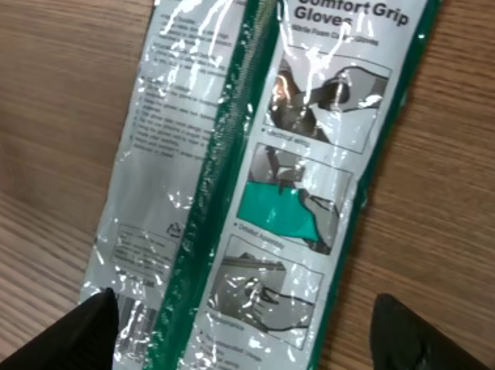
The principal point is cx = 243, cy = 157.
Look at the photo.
**With x right, y up, z backward as the camera axes, give the position of the packet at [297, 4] relative to the gripper's fingertips in mm.**
(25, 105, -98)

**In the camera frame (x right, y up, z backward), what are the coordinates of the barcode if the origin is placed at the point where the gripper's fingertips meet? Use mm.**
(-56, -50, -130)

